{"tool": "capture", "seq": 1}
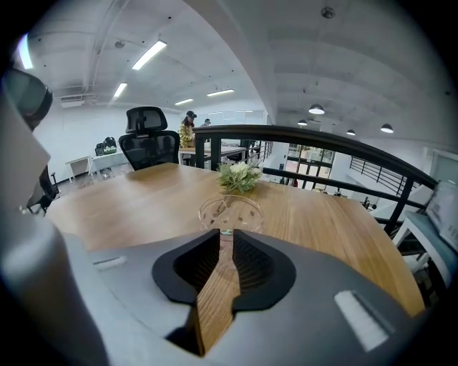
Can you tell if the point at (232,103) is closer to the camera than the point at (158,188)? No.
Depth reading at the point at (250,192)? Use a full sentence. The distance from the camera to the point at (250,192) comes out to 38.2 cm.
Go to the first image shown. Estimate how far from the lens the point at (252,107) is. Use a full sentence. The camera sees the point at (252,107) at a depth of 432.3 cm.
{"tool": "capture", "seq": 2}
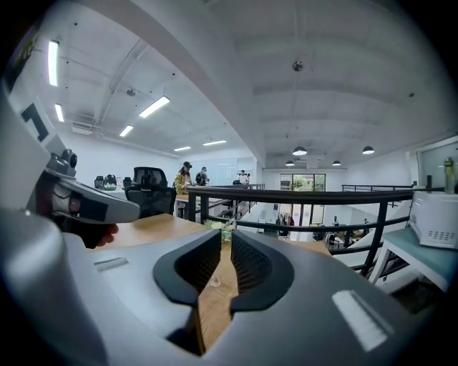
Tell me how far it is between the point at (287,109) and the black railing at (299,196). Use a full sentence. The real-world distance between the point at (287,109) and the black railing at (299,196) is approximately 406.6 cm.
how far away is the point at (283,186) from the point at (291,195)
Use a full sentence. As the crow flies, the point at (291,195) to the point at (283,186) is 583.2 cm.
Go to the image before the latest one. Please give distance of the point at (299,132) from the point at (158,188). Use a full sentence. The straight-line distance between the point at (299,132) and the point at (158,188) is 67.8 cm.
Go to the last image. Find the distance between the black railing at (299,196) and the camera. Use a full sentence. The estimated depth of the black railing at (299,196) from the camera is 59.1 cm.
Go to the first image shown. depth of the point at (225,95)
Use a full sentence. The depth at the point at (225,95) is 437.5 cm.
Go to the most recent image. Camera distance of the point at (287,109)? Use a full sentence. The range from the camera to the point at (287,109) is 321.0 cm.
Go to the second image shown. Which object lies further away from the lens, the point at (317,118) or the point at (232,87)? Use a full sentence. Given the point at (317,118) and the point at (232,87), the farther one from the lens is the point at (317,118).
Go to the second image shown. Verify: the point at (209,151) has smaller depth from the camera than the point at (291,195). No.
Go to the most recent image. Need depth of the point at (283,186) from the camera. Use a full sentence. From the lens, the point at (283,186) is about 575.4 cm away.
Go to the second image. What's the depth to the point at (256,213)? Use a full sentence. Along the camera's viewing axis, the point at (256,213) is 356.9 cm out.
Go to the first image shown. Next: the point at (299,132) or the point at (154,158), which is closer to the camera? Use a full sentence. Comparing the point at (299,132) and the point at (154,158), the smaller distance from the camera belongs to the point at (299,132).
